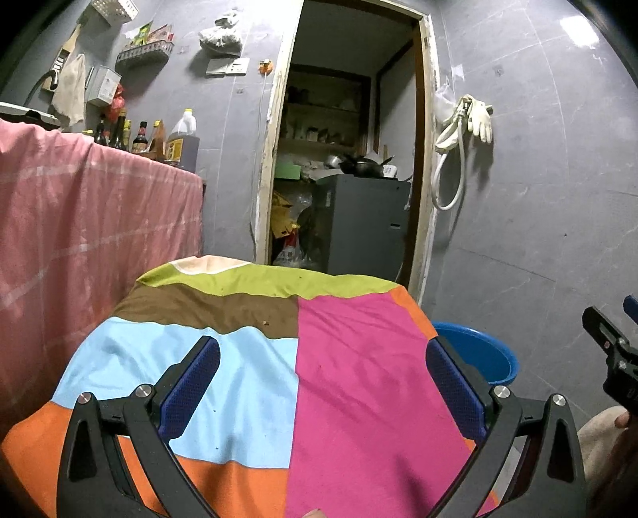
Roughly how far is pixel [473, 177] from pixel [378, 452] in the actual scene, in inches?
42.2 in

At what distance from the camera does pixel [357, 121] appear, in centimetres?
200.4 cm

